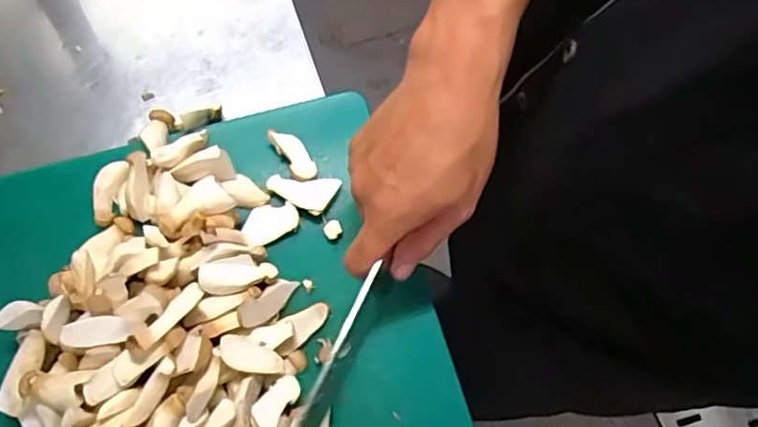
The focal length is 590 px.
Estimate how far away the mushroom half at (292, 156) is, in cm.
43.5
